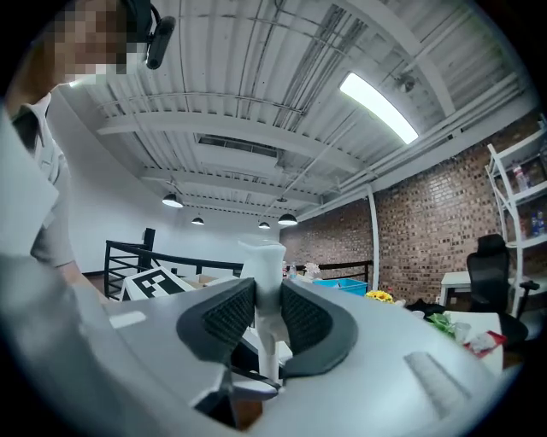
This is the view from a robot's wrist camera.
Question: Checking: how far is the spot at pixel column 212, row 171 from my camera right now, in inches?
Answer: 124.1 in

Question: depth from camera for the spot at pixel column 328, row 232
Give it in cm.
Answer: 364.3 cm

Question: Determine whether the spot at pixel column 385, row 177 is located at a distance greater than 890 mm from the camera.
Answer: yep

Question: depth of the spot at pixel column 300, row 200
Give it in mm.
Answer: 3917 mm

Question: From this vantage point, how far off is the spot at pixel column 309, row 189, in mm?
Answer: 3864 mm

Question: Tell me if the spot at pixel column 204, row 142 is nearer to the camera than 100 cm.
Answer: nope

